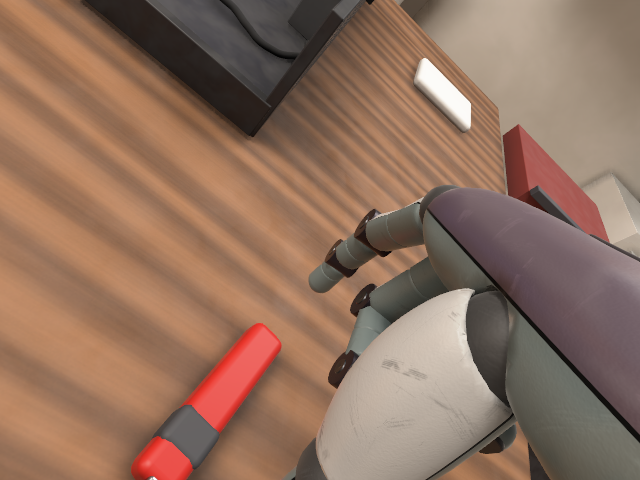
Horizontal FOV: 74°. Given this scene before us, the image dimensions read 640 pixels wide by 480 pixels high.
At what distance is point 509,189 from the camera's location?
0.955 meters

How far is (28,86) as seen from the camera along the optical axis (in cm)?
35.6

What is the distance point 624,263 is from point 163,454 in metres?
0.270

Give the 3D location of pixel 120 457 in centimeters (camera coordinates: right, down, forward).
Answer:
(-12.6, 13.7, 26.7)

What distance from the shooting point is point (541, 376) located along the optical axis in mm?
65

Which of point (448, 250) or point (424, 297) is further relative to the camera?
point (424, 297)

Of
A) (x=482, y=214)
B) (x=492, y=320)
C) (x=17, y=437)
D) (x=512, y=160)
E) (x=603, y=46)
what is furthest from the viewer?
(x=603, y=46)

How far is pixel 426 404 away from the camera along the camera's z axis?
80 millimetres

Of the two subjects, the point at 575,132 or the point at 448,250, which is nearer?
the point at 448,250

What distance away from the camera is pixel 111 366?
0.289 meters

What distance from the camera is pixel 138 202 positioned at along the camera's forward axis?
365 millimetres

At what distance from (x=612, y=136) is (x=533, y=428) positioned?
224.5cm

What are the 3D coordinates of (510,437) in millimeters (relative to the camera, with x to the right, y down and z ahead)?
(56, 58, 123)

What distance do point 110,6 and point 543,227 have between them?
0.495m

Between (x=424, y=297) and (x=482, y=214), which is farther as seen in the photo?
(x=424, y=297)

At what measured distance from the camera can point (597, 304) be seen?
65mm

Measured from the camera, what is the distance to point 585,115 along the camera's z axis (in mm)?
1836

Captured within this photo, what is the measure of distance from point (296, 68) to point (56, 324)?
0.310 m

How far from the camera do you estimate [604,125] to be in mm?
1841

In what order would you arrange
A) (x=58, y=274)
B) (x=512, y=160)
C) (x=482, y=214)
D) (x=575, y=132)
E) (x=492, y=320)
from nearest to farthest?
(x=492, y=320) < (x=482, y=214) < (x=58, y=274) < (x=512, y=160) < (x=575, y=132)

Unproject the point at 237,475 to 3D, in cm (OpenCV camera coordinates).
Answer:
(-5.9, 17.0, 30.4)

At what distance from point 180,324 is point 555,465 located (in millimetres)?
310

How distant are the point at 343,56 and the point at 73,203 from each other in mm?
591
